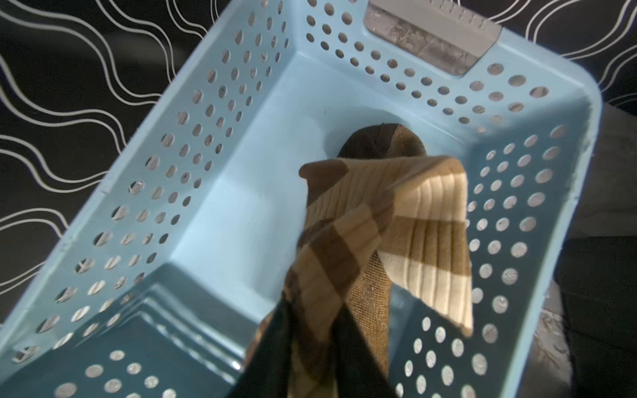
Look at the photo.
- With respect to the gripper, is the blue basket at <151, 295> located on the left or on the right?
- Left
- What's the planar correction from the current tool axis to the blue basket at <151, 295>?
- Left: 13.0 centimeters; down: 6.3 centimeters
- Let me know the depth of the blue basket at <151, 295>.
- Roughly 17.7 centimeters
